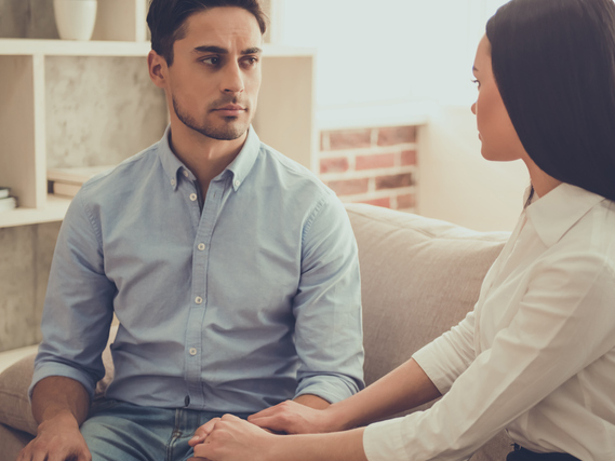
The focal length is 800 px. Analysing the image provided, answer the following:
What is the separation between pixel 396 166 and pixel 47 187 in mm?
1587

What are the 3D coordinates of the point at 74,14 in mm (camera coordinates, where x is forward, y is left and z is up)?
(2093, 606, 561)

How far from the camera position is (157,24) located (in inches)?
68.5

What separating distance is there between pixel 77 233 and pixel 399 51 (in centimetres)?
216

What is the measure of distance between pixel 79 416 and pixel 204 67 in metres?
0.75

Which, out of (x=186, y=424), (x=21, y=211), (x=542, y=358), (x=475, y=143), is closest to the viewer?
(x=542, y=358)

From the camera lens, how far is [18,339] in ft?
7.93

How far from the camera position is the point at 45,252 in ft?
8.04

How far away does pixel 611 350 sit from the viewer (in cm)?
106

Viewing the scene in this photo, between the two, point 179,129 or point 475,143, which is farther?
point 475,143

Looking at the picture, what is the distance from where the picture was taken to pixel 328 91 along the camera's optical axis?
10.6 feet

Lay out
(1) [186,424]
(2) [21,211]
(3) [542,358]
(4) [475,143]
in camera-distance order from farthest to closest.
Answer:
(4) [475,143] > (2) [21,211] > (1) [186,424] > (3) [542,358]

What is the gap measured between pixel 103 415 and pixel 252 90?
733mm

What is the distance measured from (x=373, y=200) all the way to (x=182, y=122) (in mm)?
1704

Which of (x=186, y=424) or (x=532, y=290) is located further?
(x=186, y=424)

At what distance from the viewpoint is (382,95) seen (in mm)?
3427

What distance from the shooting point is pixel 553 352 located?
1029 millimetres

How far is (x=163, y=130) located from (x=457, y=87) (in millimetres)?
1439

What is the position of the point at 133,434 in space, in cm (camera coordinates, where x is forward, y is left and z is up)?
(154, 33, -39)

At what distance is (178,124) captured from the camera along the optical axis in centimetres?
169

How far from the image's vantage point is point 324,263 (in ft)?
5.20

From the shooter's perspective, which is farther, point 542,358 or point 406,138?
point 406,138

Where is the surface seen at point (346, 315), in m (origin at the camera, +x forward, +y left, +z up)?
(1.57, -0.08, -0.17)
